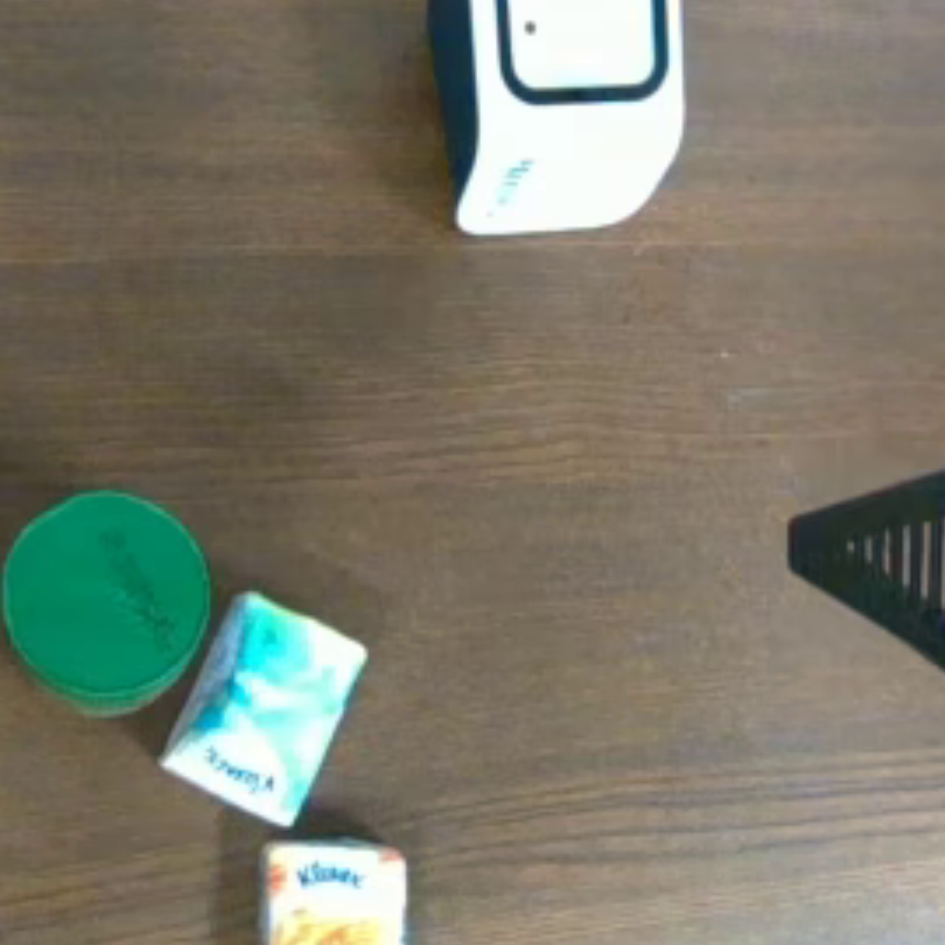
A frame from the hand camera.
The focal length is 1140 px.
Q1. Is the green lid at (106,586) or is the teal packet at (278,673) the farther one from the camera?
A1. teal packet

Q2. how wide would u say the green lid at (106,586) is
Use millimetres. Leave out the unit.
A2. 67

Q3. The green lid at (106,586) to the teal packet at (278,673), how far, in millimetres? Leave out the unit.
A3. 84

